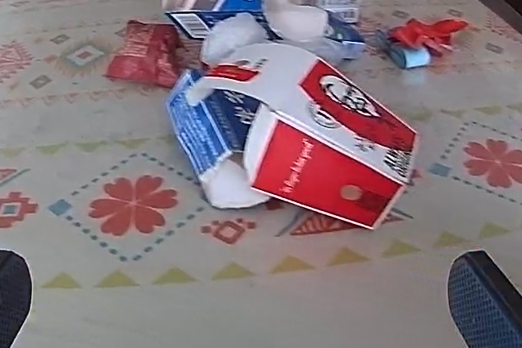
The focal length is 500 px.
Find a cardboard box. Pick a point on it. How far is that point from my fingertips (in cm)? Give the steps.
Where the fingertips would meet: at (239, 239), depth: about 13.1 cm
Cardboard box: at (321, 147), depth: about 24.9 cm
Forward = object depth - fingertip depth = 24.9 - 13.1 = 11.8 cm
Right of the fingertips: about 4.1 cm
Down from the fingertips: about -1.6 cm
Total distance = sqrt(forward^2 + right^2 + down^2) = sqrt(11.8^2 + 4.1^2 + (-1.6)^2) = 12.6 cm
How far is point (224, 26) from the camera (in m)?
0.354
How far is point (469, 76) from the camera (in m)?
0.417
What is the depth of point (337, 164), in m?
0.252
